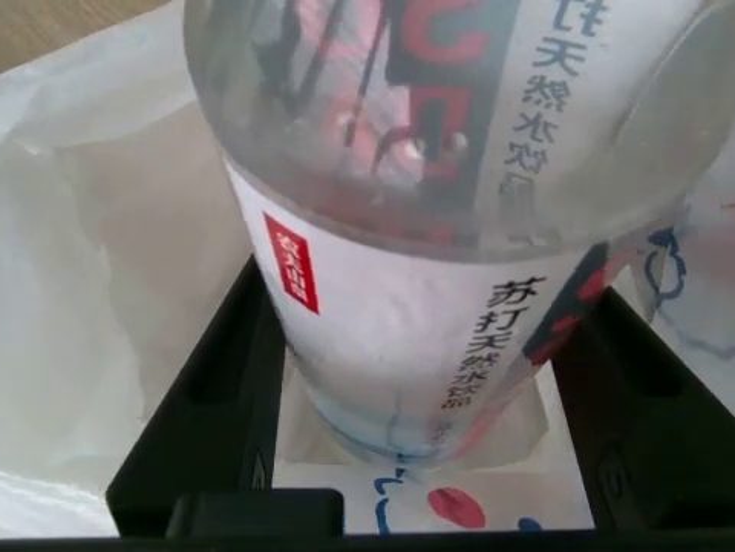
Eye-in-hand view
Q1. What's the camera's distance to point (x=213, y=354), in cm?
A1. 8.4 cm

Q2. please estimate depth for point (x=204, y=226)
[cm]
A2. 17.7 cm

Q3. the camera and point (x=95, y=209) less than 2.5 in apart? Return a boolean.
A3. false

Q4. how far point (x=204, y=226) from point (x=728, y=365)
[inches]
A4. 7.3 in

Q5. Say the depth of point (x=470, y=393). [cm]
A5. 8.4 cm

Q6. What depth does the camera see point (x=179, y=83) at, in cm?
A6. 15.3 cm

